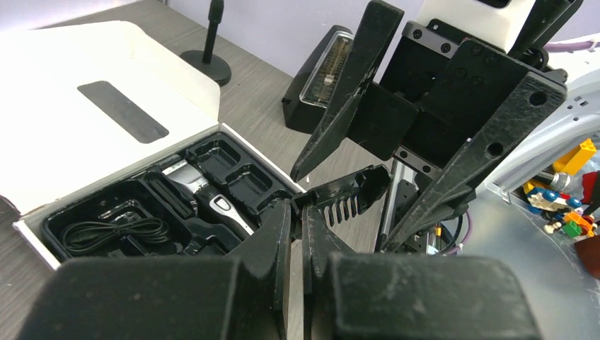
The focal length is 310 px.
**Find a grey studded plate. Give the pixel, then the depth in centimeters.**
not found

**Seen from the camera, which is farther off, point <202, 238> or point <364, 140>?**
point <202, 238>

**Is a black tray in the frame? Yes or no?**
yes

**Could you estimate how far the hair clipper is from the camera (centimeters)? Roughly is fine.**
39 centimetres

